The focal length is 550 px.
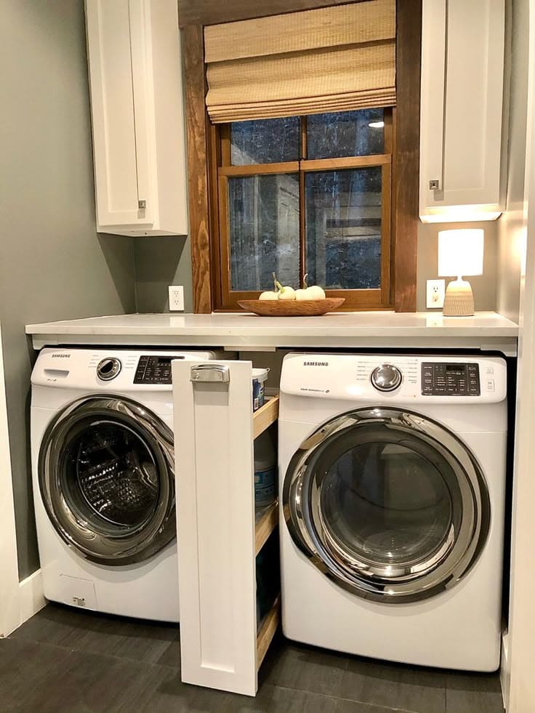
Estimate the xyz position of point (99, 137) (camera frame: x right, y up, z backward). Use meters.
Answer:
(-0.70, 0.91, -2.29)

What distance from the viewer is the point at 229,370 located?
145 cm

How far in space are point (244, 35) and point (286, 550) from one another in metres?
2.11

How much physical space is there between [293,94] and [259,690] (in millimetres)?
2225

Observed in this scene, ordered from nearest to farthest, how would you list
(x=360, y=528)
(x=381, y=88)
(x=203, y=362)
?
(x=203, y=362) → (x=360, y=528) → (x=381, y=88)

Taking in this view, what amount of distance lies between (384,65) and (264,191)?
28.6 inches

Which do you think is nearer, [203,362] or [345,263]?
[203,362]

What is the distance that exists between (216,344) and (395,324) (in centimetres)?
57

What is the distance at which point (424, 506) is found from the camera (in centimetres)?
169

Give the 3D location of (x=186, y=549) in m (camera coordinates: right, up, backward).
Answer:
(-0.23, -0.54, -1.55)

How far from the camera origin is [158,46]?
2.28 m

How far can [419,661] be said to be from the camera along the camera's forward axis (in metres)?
1.61

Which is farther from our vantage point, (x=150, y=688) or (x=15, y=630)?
(x=15, y=630)

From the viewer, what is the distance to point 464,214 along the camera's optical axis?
207 cm

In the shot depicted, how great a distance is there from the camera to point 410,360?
5.25ft

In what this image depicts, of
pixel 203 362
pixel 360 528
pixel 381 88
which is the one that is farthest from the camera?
pixel 381 88

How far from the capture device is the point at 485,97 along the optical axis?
189 centimetres

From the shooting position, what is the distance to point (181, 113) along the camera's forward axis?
2512 millimetres

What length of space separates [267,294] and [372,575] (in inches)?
45.1

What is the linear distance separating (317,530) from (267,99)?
1804 mm

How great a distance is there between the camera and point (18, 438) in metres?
1.94

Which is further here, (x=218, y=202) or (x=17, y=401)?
(x=218, y=202)

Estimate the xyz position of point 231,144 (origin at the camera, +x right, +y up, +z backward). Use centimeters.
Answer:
(-17, 100, -261)
